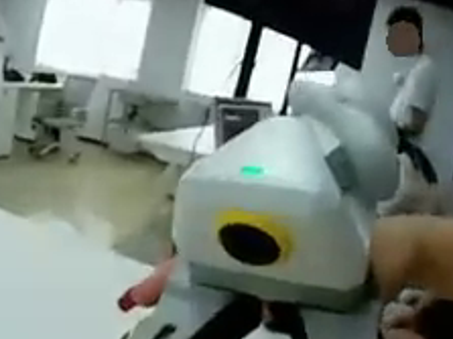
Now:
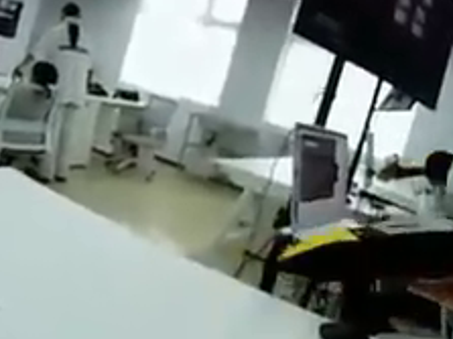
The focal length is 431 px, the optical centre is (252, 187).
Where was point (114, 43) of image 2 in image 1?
[28, 25]
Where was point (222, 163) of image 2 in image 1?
[145, 139]
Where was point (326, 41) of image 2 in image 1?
[242, 9]
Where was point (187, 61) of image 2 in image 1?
[103, 37]
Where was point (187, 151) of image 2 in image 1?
[110, 127]
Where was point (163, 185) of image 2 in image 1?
[88, 165]
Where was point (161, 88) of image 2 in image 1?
[78, 67]
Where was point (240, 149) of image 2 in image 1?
[162, 121]
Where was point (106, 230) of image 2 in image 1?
[28, 233]
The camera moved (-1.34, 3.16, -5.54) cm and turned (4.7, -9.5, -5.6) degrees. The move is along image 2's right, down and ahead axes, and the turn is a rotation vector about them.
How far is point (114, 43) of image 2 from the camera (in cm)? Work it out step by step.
Same point in image 1: (28, 25)
Lens distortion: too large to triangulate
Estimated depth ≈ 580.4 cm
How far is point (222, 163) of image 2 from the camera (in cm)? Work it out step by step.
Same point in image 1: (145, 139)
Lens distortion: small
Without the rotation = (145, 139) rotated by (-4.7, 9.5, 5.6) degrees = (222, 169)
Parallax in y = 169 - 163 = 6 px, too small to triangulate
Estimated depth ≈ 242.2 cm
